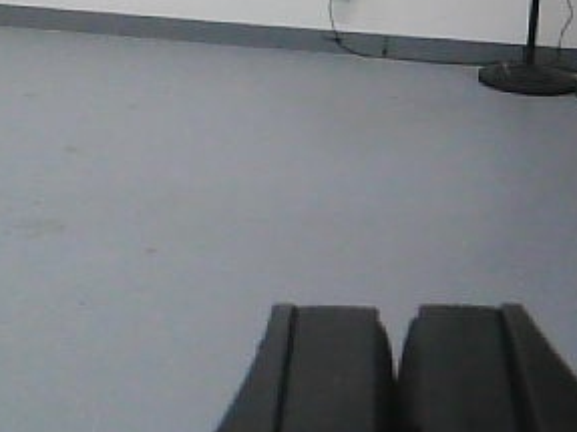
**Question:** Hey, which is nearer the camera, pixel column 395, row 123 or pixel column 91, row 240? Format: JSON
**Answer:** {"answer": "pixel column 91, row 240"}

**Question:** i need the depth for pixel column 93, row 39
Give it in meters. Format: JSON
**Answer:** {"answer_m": 4.14}

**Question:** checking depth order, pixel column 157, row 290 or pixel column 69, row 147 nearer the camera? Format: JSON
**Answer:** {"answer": "pixel column 157, row 290"}

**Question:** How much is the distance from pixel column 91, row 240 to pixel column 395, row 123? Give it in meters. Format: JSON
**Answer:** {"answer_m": 1.22}

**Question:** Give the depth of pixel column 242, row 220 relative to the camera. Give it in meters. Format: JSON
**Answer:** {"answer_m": 2.48}

